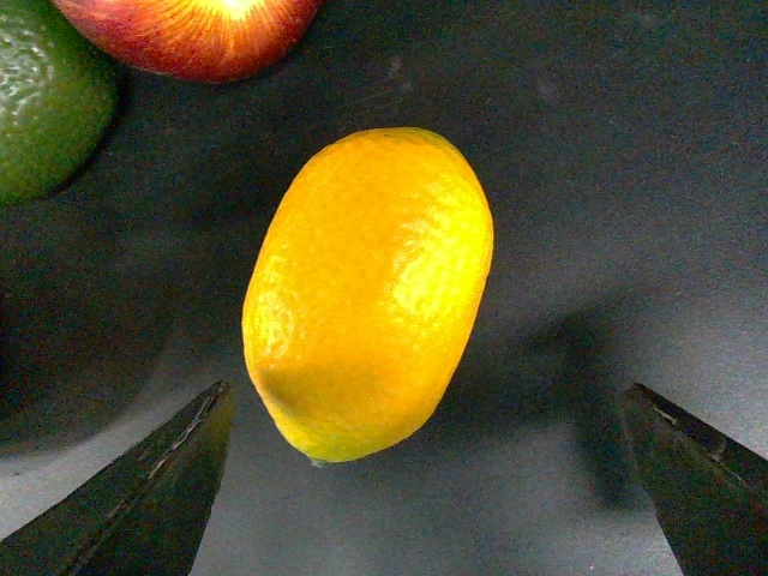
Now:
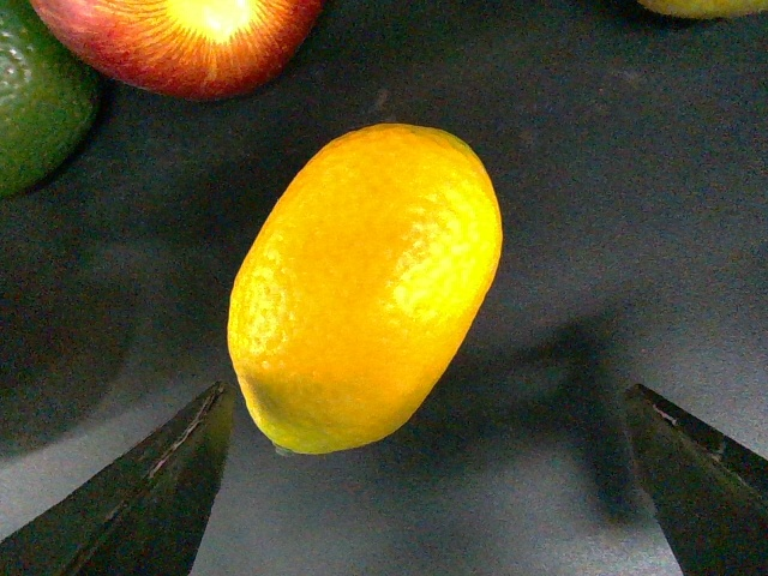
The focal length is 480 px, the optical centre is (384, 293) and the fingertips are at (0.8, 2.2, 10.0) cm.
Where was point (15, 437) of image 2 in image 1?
[62, 429]
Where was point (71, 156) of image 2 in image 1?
[94, 152]
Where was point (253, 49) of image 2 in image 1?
[268, 24]
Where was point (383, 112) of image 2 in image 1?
[397, 80]
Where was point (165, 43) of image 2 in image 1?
[183, 23]
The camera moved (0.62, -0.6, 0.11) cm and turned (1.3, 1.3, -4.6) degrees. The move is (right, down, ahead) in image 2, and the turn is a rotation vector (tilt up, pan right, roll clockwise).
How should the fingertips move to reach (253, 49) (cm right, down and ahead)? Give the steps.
In image 1: (268, 24)
Lens distortion: small
Corrected for the turn = (268, 24) rotated by (-1.3, -1.3, 4.6) degrees = (279, 28)
Shift in x = 279 - 253 = 26 px
Pixels from centre = 279 - 384 = -105 px
Depth = (focal length * move right - pixels from centre * move ahead) / shift = (480 * 0.62 - (-105) * 0.11) / 26 = (297.6 - (-11.55)) / 26 = 309.15 / 26 = 11.9 cm
Right of the camera = (x - centre x) * depth / focal length = (253 - 384) * 11.9 / 480 = -3.2 cm
Down from the camera = (y - centre y) * depth / focal length = (49 - 293) * 11.9 / 480 = -6.0 cm
Offset = (right, down, depth) - fingertips = (-3.2, -6.0, 11.9) - (0.8, 2.2, 10.0) = (-4.0, -8.2, 1.9) cm
Is that point where the fingertips would close? no
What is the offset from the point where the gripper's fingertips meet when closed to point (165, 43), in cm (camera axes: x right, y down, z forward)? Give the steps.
In image 1: (183, 23)
Lens distortion: small
Corrected for the turn = (183, 23) rotated by (-1.3, -1.3, 4.6) degrees = (195, 19)
Shift in x = 195 - 165 = 30 px
Pixels from centre = 195 - 384 = -189 px
Depth = (focal length * move right - pixels from centre * move ahead) / shift = (480 * 0.62 - (-189) * 0.11) / 30 = (297.6 - (-20.79)) / 30 = 318.39 / 30 = 10.6 cm
Right of the camera = (x - centre x) * depth / focal length = (165 - 384) * 10.6 / 480 = -4.8 cm
Down from the camera = (y - centre y) * depth / focal length = (43 - 293) * 10.6 / 480 = -5.5 cm
Offset = (right, down, depth) - fingertips = (-4.8, -5.5, 10.6) - (0.8, 2.2, 10.0) = (-5.6, -7.7, 0.6) cm
Is that point where the fingertips would close? no
